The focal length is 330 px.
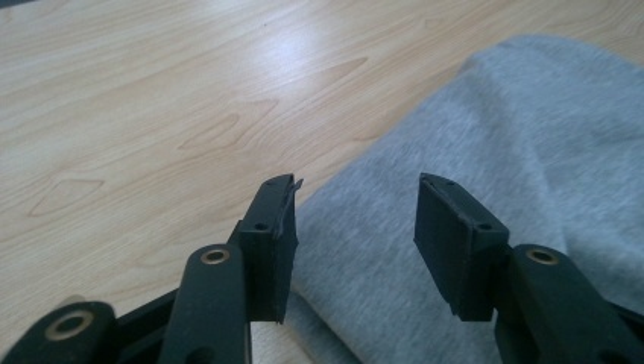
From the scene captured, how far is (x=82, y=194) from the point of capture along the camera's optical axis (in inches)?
5.96

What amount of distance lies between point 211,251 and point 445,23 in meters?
0.259

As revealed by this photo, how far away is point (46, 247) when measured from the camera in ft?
0.448

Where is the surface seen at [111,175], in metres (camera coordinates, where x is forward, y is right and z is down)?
(0.158, -0.102, -0.003)

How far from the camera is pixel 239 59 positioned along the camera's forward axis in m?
0.214

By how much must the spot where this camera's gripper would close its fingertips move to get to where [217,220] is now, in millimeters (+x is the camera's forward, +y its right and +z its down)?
(35, -57, 10)

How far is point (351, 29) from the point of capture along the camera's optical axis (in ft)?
0.791

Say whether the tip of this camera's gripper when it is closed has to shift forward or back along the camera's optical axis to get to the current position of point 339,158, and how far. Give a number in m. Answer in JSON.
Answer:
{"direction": "forward", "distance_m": 0.059}

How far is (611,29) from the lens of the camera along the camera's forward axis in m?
0.263

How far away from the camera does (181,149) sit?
0.557 ft

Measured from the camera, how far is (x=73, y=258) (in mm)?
135

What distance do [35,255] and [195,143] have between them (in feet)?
0.267

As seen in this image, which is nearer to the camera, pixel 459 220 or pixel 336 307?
pixel 459 220

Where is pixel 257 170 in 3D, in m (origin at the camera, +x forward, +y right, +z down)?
(0.165, -0.033, -0.006)

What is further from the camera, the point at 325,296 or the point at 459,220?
the point at 325,296

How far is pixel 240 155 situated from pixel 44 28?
0.179 metres

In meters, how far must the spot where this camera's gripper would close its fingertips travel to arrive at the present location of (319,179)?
0.053

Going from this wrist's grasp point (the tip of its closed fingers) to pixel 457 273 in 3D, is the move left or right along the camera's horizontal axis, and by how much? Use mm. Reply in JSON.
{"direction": "right", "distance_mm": 21}

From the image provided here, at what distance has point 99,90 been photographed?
191mm

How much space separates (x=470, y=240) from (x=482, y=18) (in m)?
0.256

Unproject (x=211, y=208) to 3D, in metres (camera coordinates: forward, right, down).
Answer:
(0.151, -0.051, 0.012)

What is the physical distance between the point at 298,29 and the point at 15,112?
176mm

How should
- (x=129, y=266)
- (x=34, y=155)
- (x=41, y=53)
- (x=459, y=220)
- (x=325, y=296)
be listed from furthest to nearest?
(x=41, y=53)
(x=34, y=155)
(x=129, y=266)
(x=325, y=296)
(x=459, y=220)

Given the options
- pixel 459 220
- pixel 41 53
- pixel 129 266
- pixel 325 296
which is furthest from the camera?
pixel 41 53

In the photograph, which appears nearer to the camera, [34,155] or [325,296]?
[325,296]

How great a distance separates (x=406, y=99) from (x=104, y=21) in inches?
8.46

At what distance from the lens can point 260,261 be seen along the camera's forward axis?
73 mm
